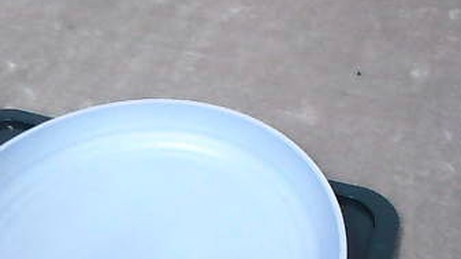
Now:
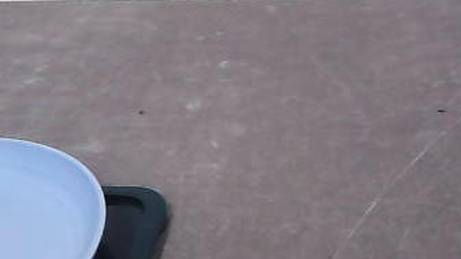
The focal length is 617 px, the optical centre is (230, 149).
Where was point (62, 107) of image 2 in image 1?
[271, 52]
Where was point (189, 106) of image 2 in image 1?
[415, 72]
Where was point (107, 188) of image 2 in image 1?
[330, 182]
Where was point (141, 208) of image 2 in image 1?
[371, 220]
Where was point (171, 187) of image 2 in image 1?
[399, 189]
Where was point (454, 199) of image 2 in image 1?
out of view
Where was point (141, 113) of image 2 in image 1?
[359, 74]
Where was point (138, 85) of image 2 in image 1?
[355, 33]
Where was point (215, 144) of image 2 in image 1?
[449, 135]
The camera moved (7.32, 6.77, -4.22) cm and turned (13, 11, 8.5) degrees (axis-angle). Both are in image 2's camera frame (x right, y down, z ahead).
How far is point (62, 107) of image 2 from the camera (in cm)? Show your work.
Same point in image 1: (271, 52)
Lens distortion: small
Corrected for the turn = (271, 52) rotated by (-13, -11, -8.5) degrees = (148, 196)
Disparity in y = 196 − 107 = 89 px
Pixels from centre = 196 − 149 = 47 px
Depth = (focal length × move down − pixels from centre × move ahead) / disparity = (617 × 6.77 − 47 × (-4.22)) / 89 = (4177.09 − (-198.34)) / 89 = 4375.43 / 89 = 49.2 cm
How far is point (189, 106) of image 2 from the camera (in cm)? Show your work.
Same point in image 1: (415, 72)
Lens distortion: small
Corrected for the turn = (415, 72) rotated by (-13, -11, -8.5) degrees = (288, 196)
Disparity in x = 288 − 189 = 99 px
Pixels from centre = 288 − 230 = 58 px
Depth = (focal length × move right − pixels from centre × move ahead) / disparity = (617 × 7.32 − 58 × (-4.22)) / 99 = (4516.44 − (-244.76)) / 99 = 4761.2 / 99 = 48.1 cm
